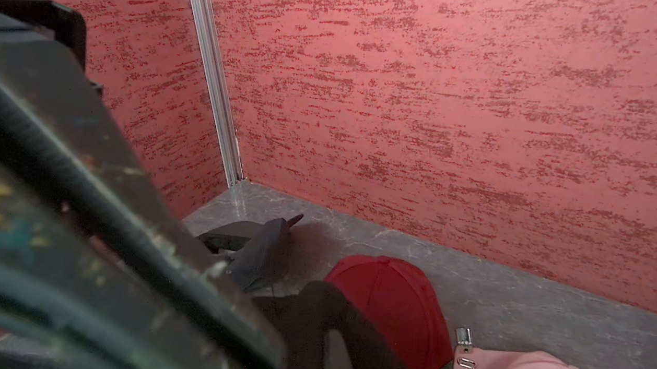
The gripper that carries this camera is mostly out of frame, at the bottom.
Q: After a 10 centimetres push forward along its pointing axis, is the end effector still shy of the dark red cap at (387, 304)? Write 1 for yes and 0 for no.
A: 1
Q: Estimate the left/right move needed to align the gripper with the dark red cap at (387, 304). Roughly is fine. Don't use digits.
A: Right by eight centimetres
